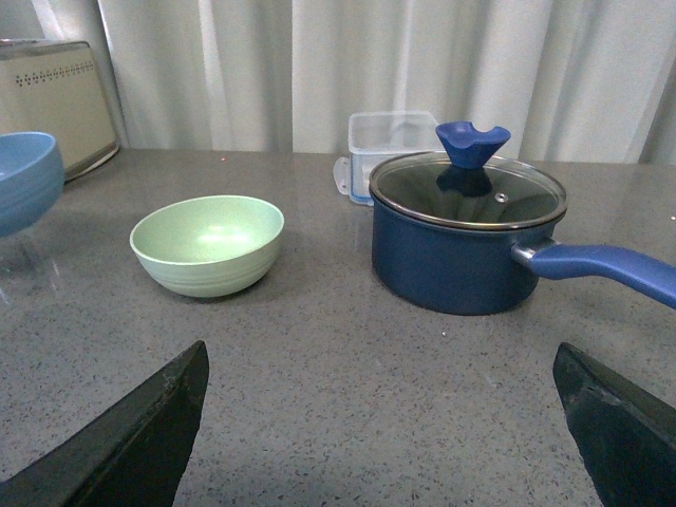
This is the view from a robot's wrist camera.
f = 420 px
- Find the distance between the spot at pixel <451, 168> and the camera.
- 14.6 inches
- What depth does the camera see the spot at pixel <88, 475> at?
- 2.4 inches
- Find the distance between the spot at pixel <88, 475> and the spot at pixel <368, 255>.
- 15.5 inches
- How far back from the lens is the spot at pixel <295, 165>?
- 27.7 inches
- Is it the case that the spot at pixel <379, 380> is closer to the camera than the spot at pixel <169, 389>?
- nope
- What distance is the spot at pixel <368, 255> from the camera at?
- 17.6 inches
